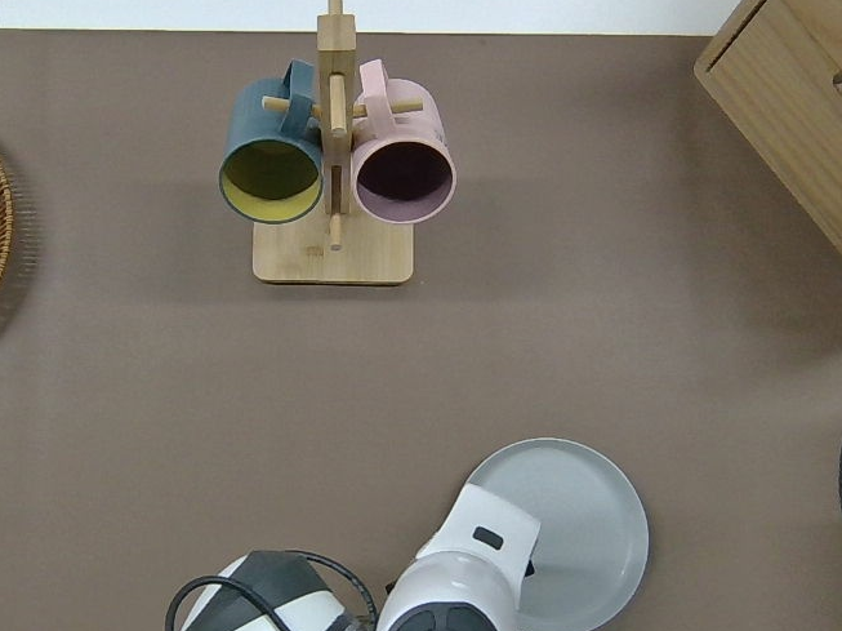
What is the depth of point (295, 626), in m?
0.547
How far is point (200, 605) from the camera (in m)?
0.562
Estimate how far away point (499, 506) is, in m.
0.647
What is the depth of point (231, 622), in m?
0.536
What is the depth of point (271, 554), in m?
0.581
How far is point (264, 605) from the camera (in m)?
0.547
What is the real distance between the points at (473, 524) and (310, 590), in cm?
13.7
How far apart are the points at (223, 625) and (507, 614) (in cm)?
17.0
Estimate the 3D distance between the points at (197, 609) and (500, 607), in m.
0.188
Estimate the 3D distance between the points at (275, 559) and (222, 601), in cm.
4.6
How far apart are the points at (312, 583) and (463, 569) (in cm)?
9.7
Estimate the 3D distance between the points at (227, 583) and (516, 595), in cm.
20.6
